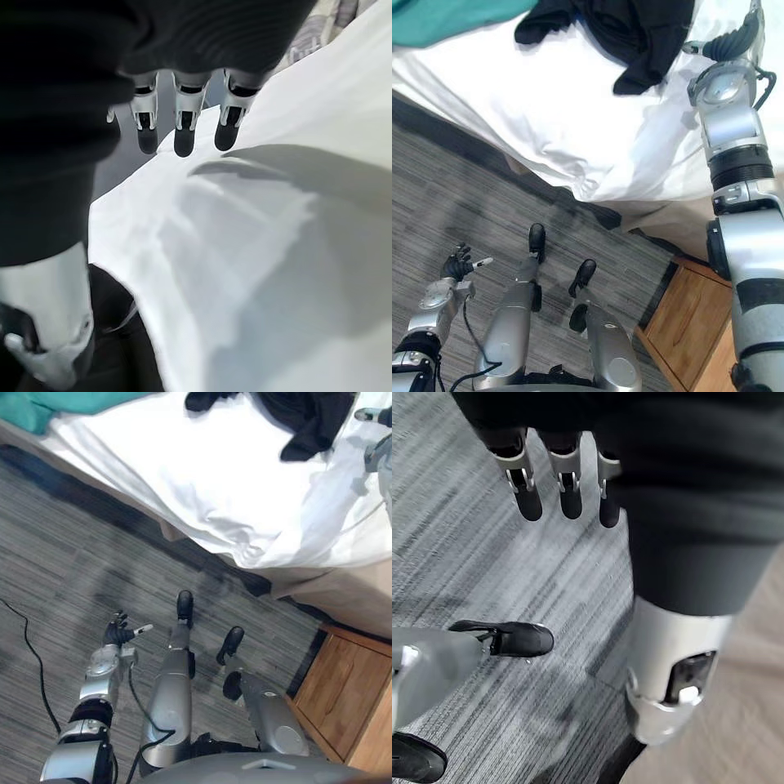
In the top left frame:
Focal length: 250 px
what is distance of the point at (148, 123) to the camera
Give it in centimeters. 18.4 centimeters
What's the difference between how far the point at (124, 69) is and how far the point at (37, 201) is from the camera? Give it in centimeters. 5.2 centimeters
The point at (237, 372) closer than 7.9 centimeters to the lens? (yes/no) no
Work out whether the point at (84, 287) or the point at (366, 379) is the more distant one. the point at (366, 379)
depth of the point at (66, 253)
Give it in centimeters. 6.6 centimeters
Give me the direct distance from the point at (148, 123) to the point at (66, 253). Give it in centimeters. 13.8 centimeters
